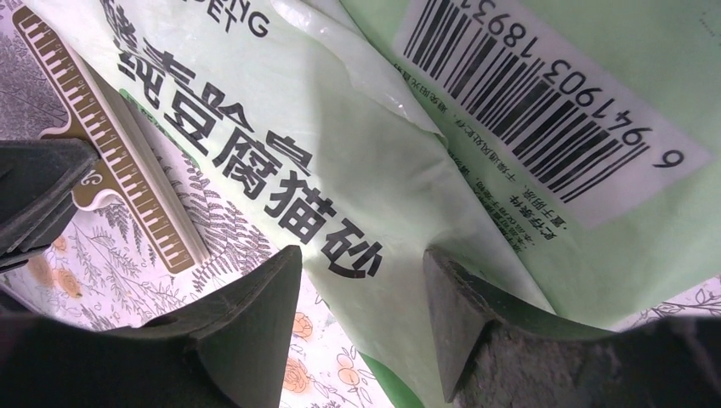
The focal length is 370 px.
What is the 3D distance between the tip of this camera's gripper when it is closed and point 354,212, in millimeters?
17

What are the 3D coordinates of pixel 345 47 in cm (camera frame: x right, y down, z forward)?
(-0.6, -5.6, 12.8)

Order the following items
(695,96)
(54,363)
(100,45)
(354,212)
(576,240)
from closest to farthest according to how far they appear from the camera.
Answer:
1. (54,363)
2. (695,96)
3. (576,240)
4. (354,212)
5. (100,45)

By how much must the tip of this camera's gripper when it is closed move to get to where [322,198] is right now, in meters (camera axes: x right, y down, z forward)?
(-0.016, -0.022, 0.001)

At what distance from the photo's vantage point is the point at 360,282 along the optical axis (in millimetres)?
155

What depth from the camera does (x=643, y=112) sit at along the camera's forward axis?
0.354ft

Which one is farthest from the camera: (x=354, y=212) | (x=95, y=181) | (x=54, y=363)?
(x=95, y=181)

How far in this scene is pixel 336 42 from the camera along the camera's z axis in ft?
0.422

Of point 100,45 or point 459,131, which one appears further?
point 100,45

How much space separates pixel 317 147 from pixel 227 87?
4.7cm

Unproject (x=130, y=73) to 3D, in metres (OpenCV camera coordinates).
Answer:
(-0.108, -0.062, 0.169)

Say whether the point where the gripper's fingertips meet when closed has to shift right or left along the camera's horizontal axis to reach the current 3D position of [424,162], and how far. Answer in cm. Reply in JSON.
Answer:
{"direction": "right", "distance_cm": 2.2}

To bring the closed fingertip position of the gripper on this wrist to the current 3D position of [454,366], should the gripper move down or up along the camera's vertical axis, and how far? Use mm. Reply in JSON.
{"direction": "down", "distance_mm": 25}

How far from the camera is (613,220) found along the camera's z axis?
0.392ft

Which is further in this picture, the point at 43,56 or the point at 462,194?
the point at 43,56

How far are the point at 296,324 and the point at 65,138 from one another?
0.154m

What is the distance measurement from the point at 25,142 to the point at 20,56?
0.090 m

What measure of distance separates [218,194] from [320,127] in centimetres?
8.2

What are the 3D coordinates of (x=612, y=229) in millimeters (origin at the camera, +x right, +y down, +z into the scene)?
(82, 7, 120)

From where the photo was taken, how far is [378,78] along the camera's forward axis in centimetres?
12.8

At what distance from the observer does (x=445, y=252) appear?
5.24 inches

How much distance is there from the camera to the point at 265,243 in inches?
7.44

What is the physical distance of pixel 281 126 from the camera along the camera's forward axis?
0.482 feet

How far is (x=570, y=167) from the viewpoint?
0.120m

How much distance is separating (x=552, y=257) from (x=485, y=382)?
2.86 inches

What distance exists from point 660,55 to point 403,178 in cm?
8.3

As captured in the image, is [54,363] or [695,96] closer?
[54,363]
